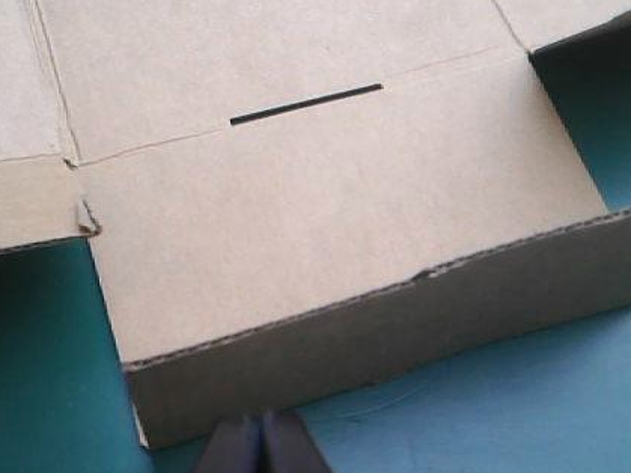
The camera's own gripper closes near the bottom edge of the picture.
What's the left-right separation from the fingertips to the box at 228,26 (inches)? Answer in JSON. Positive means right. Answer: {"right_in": -0.4}
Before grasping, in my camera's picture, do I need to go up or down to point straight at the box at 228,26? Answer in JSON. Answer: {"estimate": "up"}
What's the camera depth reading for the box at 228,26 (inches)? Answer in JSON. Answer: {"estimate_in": 11.5}
